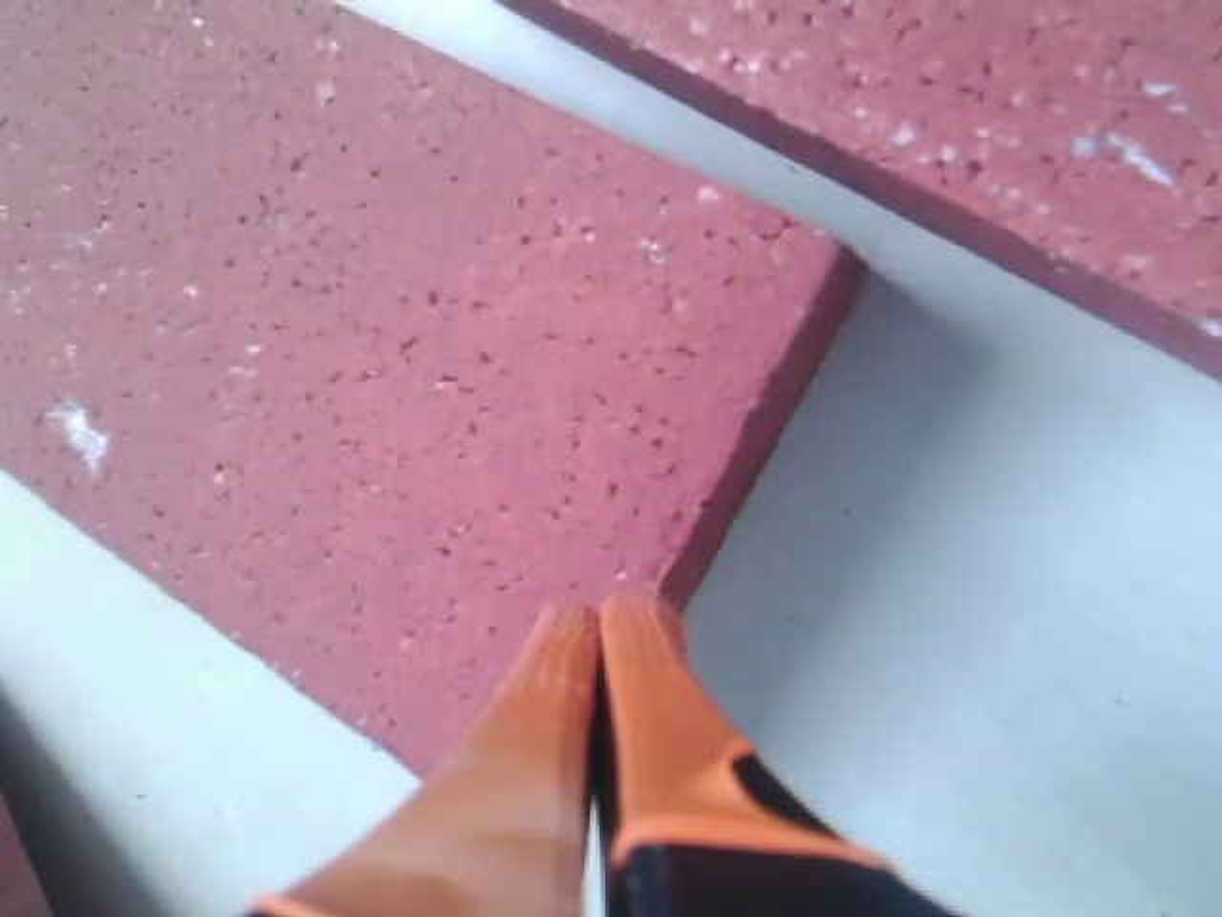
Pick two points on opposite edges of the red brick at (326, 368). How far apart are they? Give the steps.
True span ≈ 11.3 cm
Opposite edges: (210, 619), (465, 69)
Apparent span = sqrt((465 - 210)^2 + (619 - 69)^2) = 606 px
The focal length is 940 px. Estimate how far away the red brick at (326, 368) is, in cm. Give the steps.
Distance = focal length * true span / apparent span = 940 * 11.3 / 606 = 17.5 cm
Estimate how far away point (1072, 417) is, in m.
0.173
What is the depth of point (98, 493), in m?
0.191
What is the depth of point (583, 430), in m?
0.152
